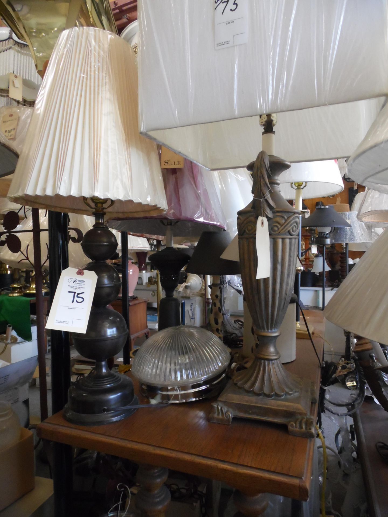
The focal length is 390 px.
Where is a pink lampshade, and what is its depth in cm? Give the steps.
Location: (181, 206)
Opposite edges: (115, 229), (214, 189)
Span in the image = sqrt((214 - 115)^2 + (229 - 189)^2) = 107 px
Physical span: about 28.0 cm
Depth = focal length * physical span / span in the image = 390 * 28.0 / 107 = 102.1 cm
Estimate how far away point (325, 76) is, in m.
0.550
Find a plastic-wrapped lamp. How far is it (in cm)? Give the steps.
Location: (92, 182)
Opposite edges: (83, 30), (104, 421)
Span in the image = sqrt((104 - 83)^2 + (421 - 30)^2) = 392 px
Physical span: about 69.5 cm
Depth = focal length * physical span / span in the image = 390 * 69.5 / 392 = 69.1 cm
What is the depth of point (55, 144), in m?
0.653
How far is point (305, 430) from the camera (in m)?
0.651
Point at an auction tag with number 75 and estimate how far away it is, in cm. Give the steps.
Location: (72, 301)
Opposite edges: (63, 329), (84, 270)
Span in the image = sqrt((84 - 63)^2 + (329 - 270)^2) = 63 px
Physical span: about 11.2 cm
Depth = focal length * physical span / span in the image = 390 * 11.2 / 63 = 69.3 cm
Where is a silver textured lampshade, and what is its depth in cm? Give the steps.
Location: (181, 365)
Opposite edges: (132, 372), (229, 357)
Span in the image = sqrt((229 - 132)^2 + (372 - 357)^2) = 98 px
Physical span: about 20.1 cm
Depth = focal length * physical span / span in the image = 390 * 20.1 / 98 = 80.0 cm
